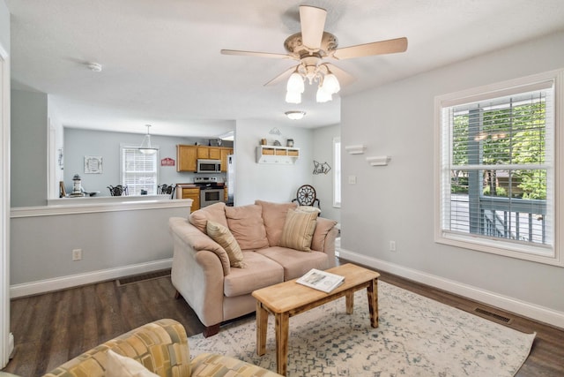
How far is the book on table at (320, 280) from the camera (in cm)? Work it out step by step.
Edges: (296, 282), (344, 277)
True size ≈ 37.3 cm
Size in the image = √((344 − 296)² + (282 − 277)²) = 48 px
Focal length ≈ 270 px
Distance = focal length × true size / size in the image = 270 × 37.3 / 48 = 209.8 cm
